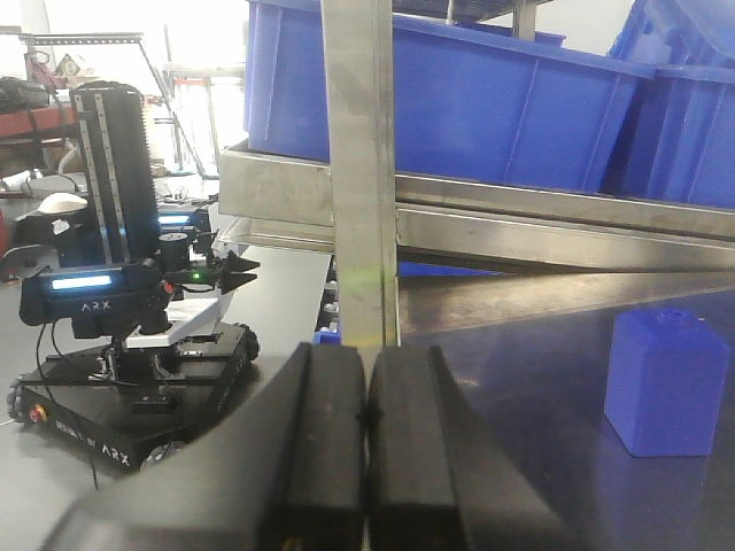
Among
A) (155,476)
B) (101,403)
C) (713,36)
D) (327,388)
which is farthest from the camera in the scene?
(101,403)

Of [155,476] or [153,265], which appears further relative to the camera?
[153,265]

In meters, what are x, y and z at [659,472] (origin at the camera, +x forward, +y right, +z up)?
(0.307, 0.165, -0.120)

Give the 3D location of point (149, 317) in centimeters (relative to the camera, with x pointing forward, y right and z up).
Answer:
(119.3, -42.4, -14.3)

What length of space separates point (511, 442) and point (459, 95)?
42.3cm

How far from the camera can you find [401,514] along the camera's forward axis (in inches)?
2.75

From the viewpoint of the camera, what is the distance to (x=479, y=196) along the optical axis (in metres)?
0.61

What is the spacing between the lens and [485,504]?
6.8 cm

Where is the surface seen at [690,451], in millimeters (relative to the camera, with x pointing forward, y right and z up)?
(317, 188, -113)

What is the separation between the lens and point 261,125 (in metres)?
0.64

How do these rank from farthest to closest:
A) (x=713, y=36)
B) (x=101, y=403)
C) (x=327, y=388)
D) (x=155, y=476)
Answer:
(x=101, y=403) > (x=713, y=36) > (x=327, y=388) > (x=155, y=476)

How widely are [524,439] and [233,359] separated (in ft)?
4.51

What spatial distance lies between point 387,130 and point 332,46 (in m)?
0.09

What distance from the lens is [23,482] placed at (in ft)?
4.21

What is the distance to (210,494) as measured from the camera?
2.53 inches

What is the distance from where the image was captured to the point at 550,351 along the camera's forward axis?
17.19 inches

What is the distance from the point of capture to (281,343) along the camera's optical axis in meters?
1.95

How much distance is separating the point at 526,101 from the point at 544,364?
34.8 cm

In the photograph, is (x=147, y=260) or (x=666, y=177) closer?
(x=666, y=177)

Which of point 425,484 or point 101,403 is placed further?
point 101,403

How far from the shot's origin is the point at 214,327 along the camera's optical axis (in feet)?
5.66

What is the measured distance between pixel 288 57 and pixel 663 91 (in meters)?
0.42

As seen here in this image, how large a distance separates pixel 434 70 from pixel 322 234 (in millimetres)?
221
